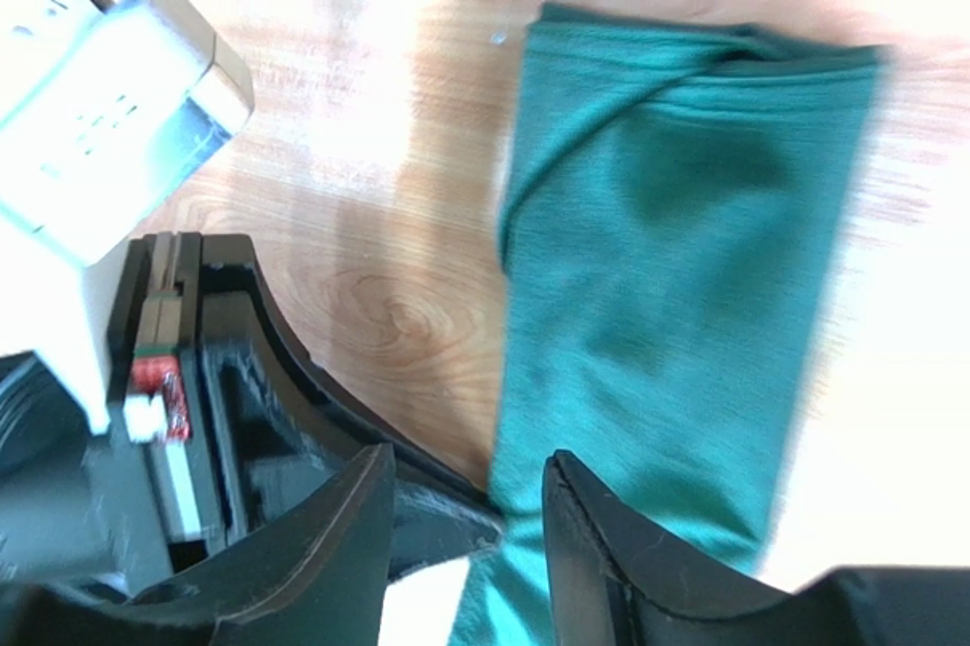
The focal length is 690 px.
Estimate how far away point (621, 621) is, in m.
0.068
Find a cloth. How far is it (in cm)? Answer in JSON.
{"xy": [687, 137], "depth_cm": 16.7}
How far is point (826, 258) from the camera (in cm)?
16.5
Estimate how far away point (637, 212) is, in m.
0.176
